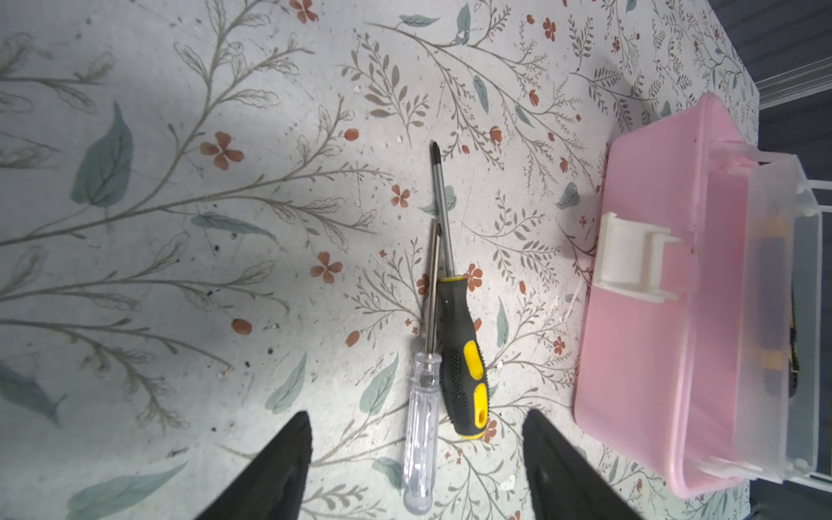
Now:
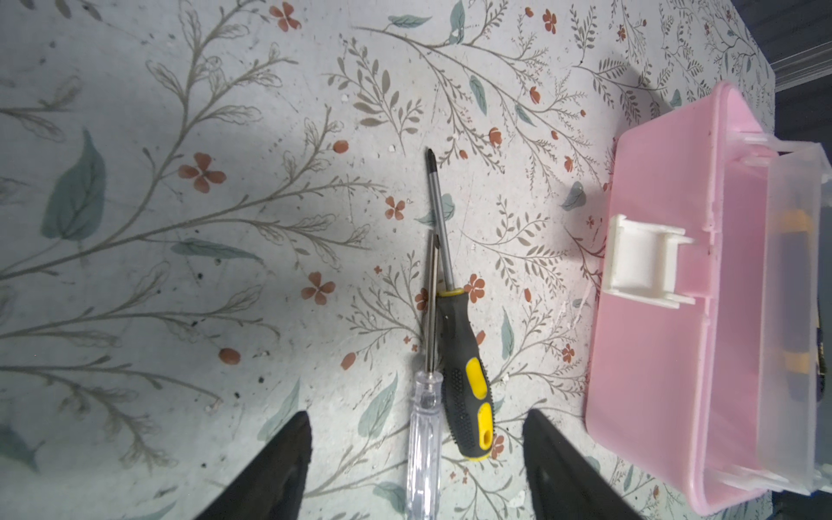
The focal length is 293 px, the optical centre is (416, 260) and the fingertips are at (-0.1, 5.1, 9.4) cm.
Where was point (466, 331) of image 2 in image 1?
[464, 315]
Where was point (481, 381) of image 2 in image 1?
[477, 363]
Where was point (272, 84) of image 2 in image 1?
[290, 72]
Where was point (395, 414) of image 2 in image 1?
[395, 392]
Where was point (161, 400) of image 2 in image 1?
[177, 364]
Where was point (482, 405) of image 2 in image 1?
[478, 385]
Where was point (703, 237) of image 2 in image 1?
[687, 237]
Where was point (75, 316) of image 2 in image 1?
[99, 278]
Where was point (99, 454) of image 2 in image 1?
[116, 412]
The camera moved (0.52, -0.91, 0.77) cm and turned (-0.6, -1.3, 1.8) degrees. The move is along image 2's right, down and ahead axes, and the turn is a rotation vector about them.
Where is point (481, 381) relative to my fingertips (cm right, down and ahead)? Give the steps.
Match in image 1: (477, 363)
Lens distortion: small
Corrected for the turn = (477, 363) rotated by (0.6, 1.3, -1.8) degrees = (487, 358)
Disparity in y = 358 - 381 = -23 px
Pixels from centre = 358 - 260 = 98 px
Depth = (focal length * move down - pixels from centre * move ahead) / disparity = (293 * (-0.91) - 98 * 0.77) / (-23) = (-266.63 - 75.46) / (-23) = -342.09 / (-23) = 14.9 cm
Right of the camera: about 3.3 cm
Down from the camera: about 5.8 cm
From the fingertips = (right, down, depth) - fingertips = (3.3, 5.8, 14.9) - (-0.1, 5.1, 9.4) = (3.4, 0.7, 5.5) cm
Is that point where the fingertips would close? no
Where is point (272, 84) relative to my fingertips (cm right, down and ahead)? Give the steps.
Match in image 1: (290, 72)
Lens distortion: small
Corrected for the turn = (290, 72) rotated by (0.6, 1.3, -1.8) degrees = (291, 73)
Disparity in x = 291 - 272 = 19 px
Pixels from centre = 291 - 416 = -125 px
Depth = (focal length * move right - pixels from centre * move ahead) / disparity = (293 * 0.52 - (-125) * 0.77) / 19 = (152.36 - (-96.25)) / 19 = 248.61 / 19 = 13.1 cm
Right of the camera: about -6.5 cm
Down from the camera: about -7.4 cm
From the fingertips = (right, down, depth) - fingertips = (-6.5, -7.4, 13.1) - (-0.1, 5.1, 9.4) = (-6.4, -12.5, 3.7) cm
Is that point where the fingertips would close? no
